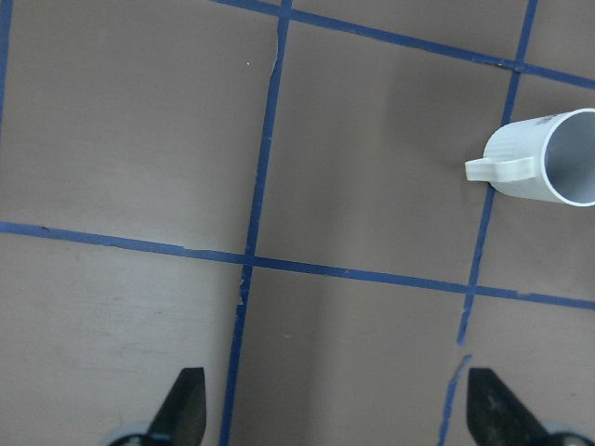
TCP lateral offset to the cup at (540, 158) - 184 millimeters right
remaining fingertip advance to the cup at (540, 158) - 206 millimeters
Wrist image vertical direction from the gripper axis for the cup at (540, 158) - Up
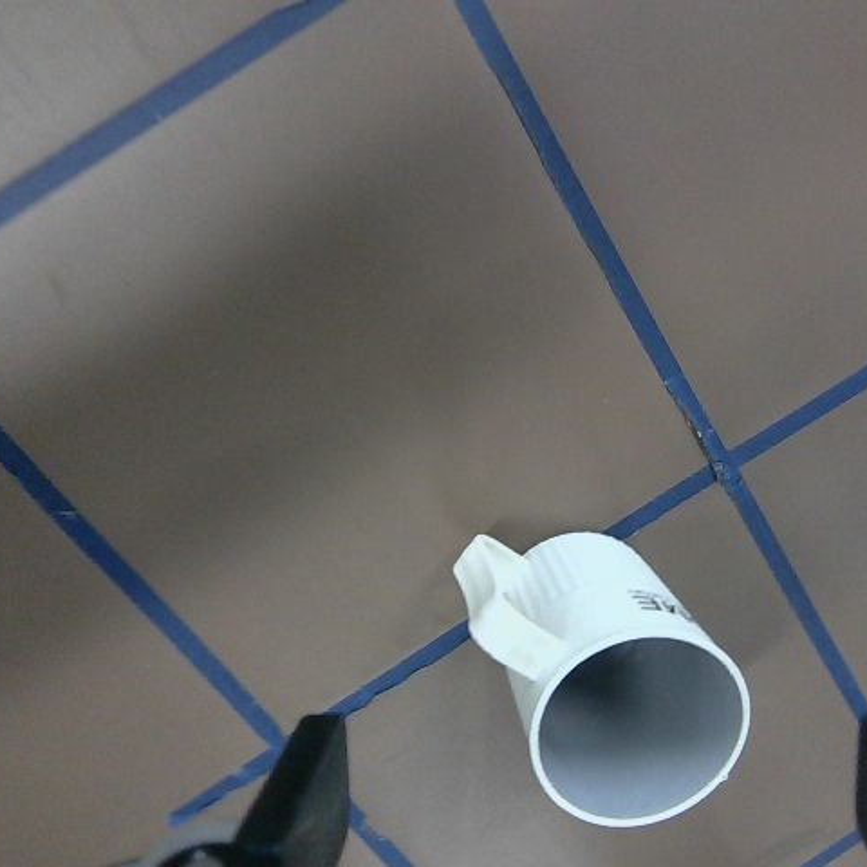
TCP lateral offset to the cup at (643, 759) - 34 millimeters right
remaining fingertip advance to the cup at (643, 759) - 183 millimeters
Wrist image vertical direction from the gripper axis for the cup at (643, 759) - Down
